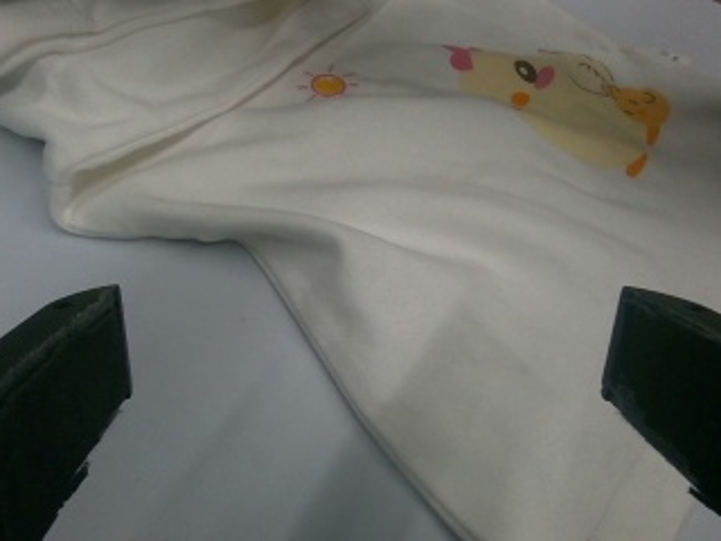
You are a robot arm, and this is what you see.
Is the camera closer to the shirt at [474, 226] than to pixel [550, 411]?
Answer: nope
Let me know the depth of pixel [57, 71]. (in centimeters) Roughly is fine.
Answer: 15 centimeters
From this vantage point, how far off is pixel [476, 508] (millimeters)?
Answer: 133 millimeters
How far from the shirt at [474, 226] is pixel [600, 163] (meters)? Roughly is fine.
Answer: 0.08 meters
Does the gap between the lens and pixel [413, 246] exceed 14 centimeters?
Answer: yep
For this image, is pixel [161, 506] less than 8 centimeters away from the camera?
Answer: nope
